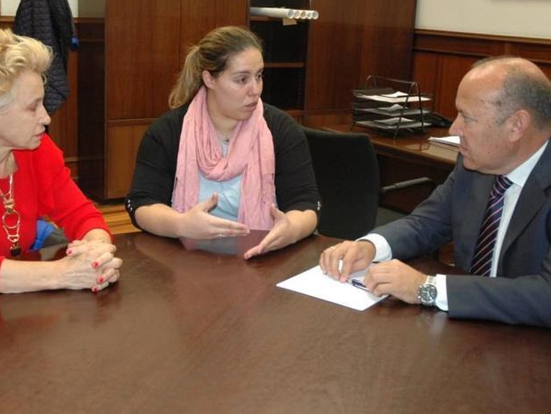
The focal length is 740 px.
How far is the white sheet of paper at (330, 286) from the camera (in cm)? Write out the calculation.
Edges: (276, 284), (386, 296)
Real size: about 25.3 cm
Size in the image = sqrt((386 - 276)^2 + (296 - 284)^2) = 111 px
Depth = focal length * real size / size in the image = 740 * 25.3 / 111 = 168.7 cm
